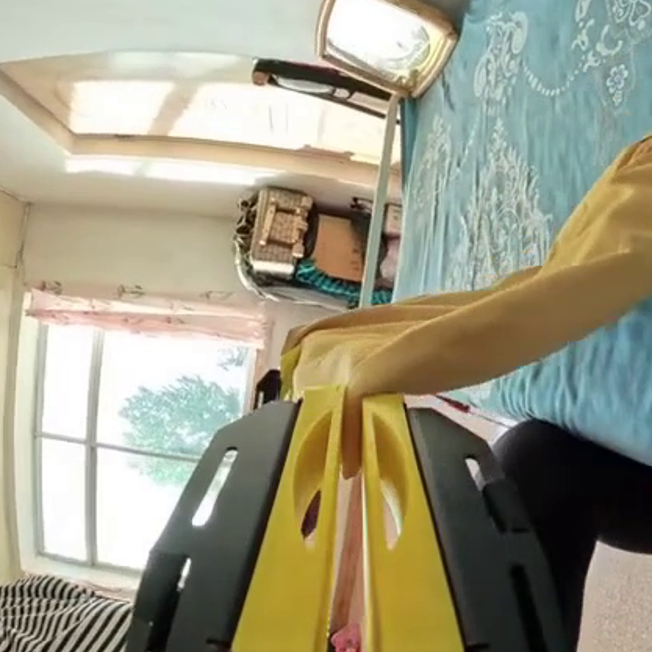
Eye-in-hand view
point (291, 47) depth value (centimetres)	153.8
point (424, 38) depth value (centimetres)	123.7
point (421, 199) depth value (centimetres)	137.7
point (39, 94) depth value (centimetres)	194.8
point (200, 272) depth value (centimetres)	366.7
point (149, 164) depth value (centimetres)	274.4
